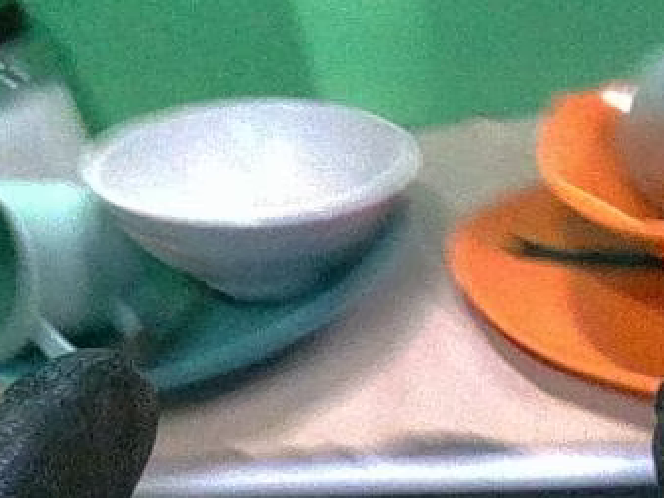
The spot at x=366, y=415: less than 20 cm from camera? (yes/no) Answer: No.
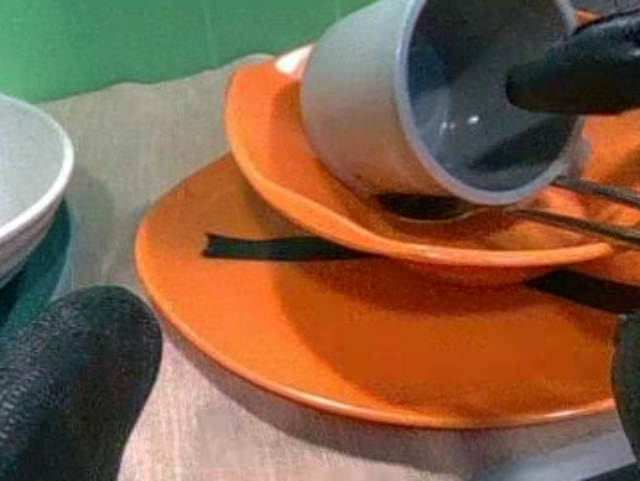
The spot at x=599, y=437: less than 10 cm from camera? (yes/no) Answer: No.
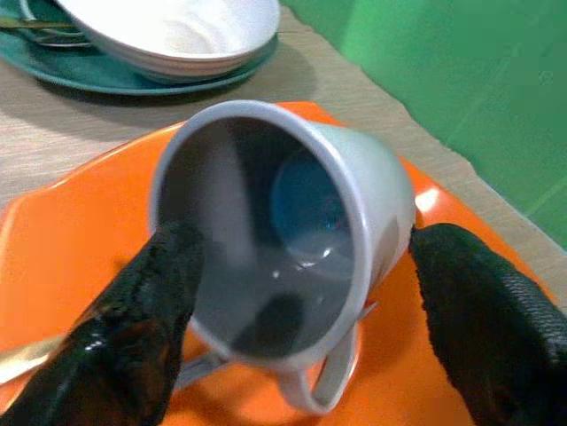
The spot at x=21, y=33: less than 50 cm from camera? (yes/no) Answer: Yes.
